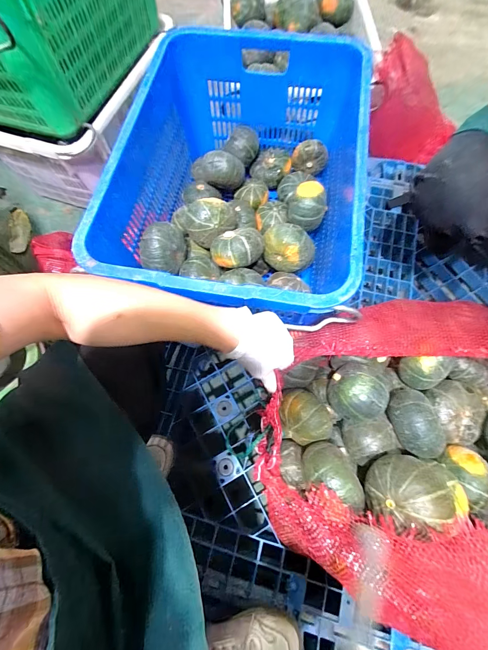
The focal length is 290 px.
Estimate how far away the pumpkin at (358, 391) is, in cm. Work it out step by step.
Edge pixels: (326, 391), (389, 391)
Real span ≈ 9.3 cm
Apparent span = 389 − 326 = 63 px
Distance = focal length × real span / apparent span = 290 × 9.3 / 63 = 42.8 cm
